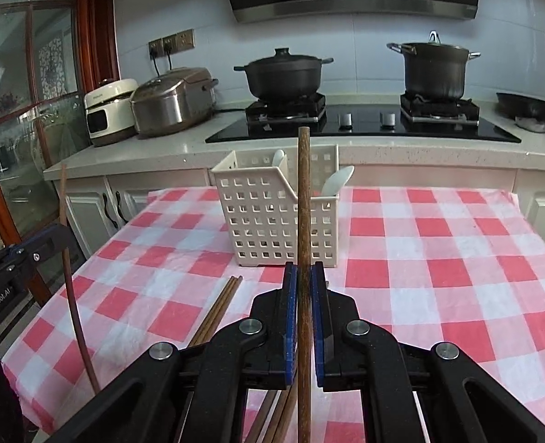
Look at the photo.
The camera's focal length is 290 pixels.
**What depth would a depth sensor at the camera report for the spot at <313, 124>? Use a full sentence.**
The range from the camera to the spot at <313, 124> is 704 millimetres.

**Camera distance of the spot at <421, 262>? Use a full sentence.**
The spot at <421, 262> appears at a camera distance of 350 millimetres.

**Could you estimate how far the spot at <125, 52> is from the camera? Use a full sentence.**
The spot at <125, 52> lies at roughly 1133 millimetres from the camera.

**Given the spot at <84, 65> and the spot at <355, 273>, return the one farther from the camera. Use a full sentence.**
Between the spot at <84, 65> and the spot at <355, 273>, the one lying at greater depth is the spot at <84, 65>.

